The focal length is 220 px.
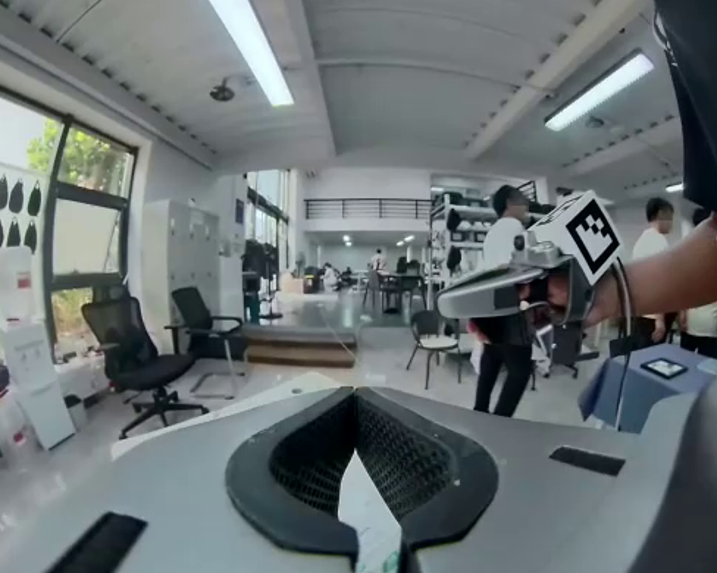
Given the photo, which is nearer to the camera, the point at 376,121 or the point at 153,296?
the point at 153,296

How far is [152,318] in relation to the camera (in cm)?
176.5

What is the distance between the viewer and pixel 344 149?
2875mm

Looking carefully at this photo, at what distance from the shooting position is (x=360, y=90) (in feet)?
5.72

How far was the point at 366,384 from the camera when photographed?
2198 mm

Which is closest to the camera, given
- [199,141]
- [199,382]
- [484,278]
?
[484,278]

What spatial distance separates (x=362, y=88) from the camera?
5.651 feet

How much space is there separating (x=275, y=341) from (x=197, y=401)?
53.79 inches

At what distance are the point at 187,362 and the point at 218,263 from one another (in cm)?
169.1

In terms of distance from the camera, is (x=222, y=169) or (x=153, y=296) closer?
(x=153, y=296)

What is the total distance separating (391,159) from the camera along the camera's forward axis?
290.5 cm

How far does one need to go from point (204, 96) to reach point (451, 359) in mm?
4126

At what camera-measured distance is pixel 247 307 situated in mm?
3707

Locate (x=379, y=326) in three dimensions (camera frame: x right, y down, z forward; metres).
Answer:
(0.333, 0.630, 3.417)

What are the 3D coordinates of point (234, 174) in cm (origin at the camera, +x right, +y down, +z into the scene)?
(-192.9, -175.6, 293.6)

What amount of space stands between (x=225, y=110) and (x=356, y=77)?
1456 mm

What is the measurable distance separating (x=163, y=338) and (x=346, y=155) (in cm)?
323.1

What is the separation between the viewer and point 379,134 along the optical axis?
2580mm

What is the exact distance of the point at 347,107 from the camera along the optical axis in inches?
79.44

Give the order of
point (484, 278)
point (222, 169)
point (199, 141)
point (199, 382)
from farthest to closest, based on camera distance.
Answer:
point (222, 169), point (199, 141), point (199, 382), point (484, 278)

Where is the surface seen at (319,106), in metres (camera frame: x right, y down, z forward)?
(-0.363, -1.742, 1.758)

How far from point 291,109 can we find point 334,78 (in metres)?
0.65

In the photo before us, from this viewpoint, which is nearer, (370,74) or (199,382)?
(370,74)
